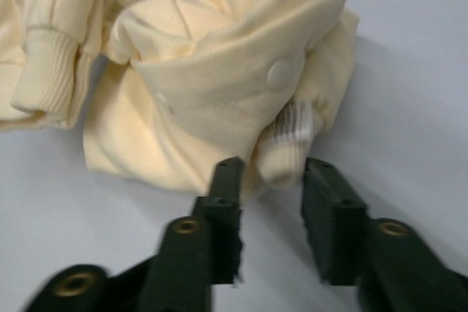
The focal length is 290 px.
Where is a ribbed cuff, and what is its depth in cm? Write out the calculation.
Location: (45, 84)
Edge pixels: (39, 111), (58, 32)
Apparent span = √((58 − 39)² + (111 − 32)²) = 81 px
True span ≈ 3.3 cm
Distance = focal length × true span ÷ apparent span = 290 × 3.3 ÷ 81 = 11.8 cm
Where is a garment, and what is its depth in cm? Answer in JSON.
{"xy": [215, 60], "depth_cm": 8.4}
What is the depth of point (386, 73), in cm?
15.7
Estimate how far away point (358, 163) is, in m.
0.136
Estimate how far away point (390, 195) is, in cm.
12.6
